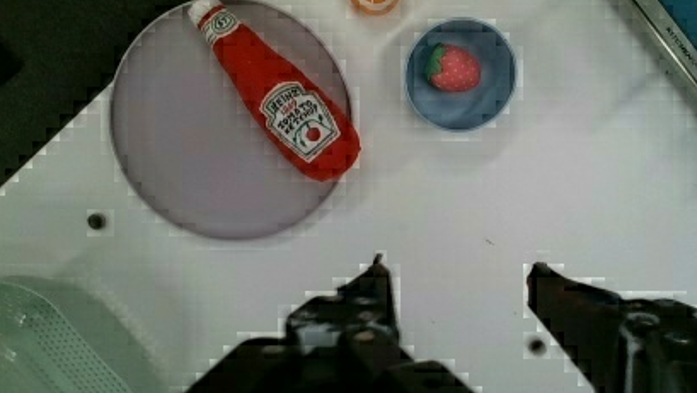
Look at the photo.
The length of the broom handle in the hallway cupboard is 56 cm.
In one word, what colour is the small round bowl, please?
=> Blue
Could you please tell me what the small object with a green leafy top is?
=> A strawberry
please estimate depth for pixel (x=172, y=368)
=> About 21.6 inches
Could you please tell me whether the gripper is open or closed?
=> The gripper is open.
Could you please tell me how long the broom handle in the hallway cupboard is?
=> The broom handle is 56 cm long.
